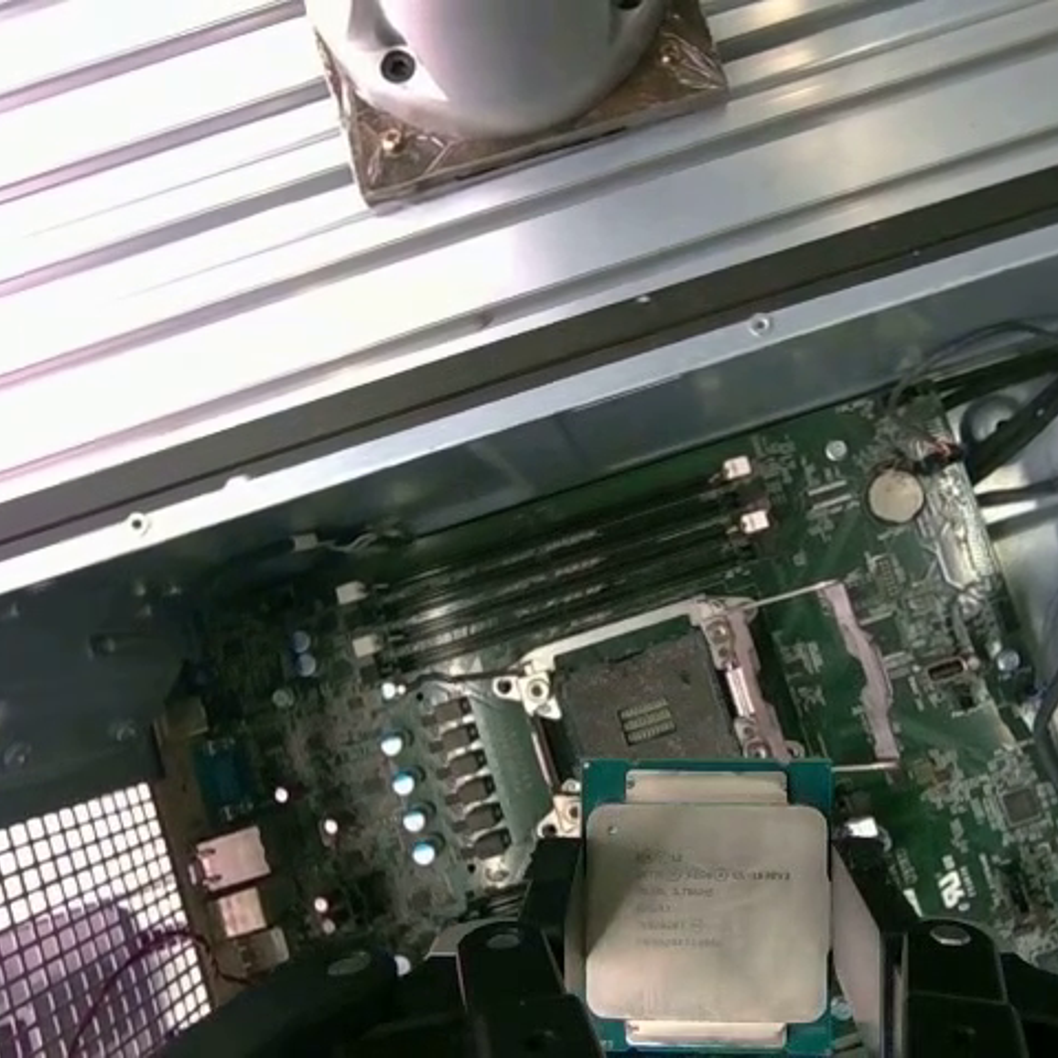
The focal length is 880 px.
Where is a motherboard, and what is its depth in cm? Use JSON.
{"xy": [783, 594], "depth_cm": 32.6}
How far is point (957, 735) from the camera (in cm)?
32.2
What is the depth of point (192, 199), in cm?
36.7
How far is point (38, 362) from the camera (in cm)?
36.0
